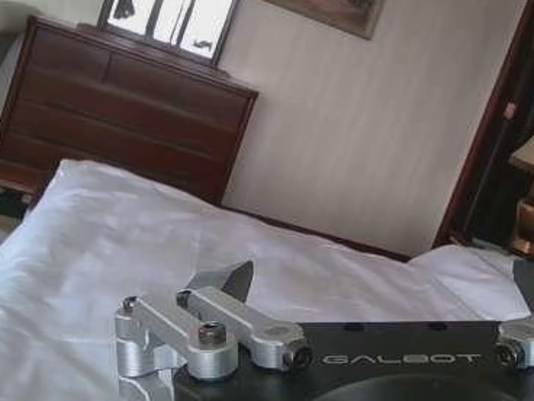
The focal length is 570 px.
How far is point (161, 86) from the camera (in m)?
2.912
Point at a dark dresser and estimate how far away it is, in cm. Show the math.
Pixel: (95, 93)
Edge pixels: (11, 83), (238, 149)
Size in pixels = sqrt((238 - 11)^2 + (149 - 83)^2) = 236 px
Actual size: about 112.6 cm
Distance from the camera = focal length * actual size / size in pixels = 570 * 112.6 / 236 = 272.0 cm
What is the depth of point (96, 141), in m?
2.865
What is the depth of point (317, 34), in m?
3.539
